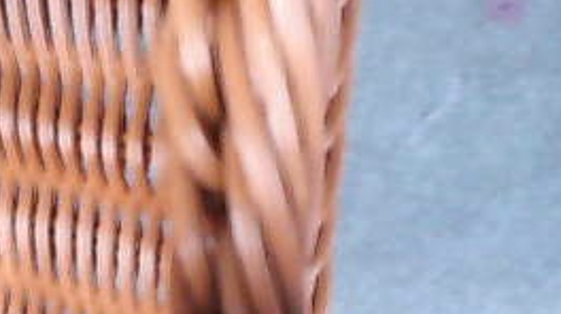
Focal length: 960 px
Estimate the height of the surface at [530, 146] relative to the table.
0.000 meters

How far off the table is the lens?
0.305 meters

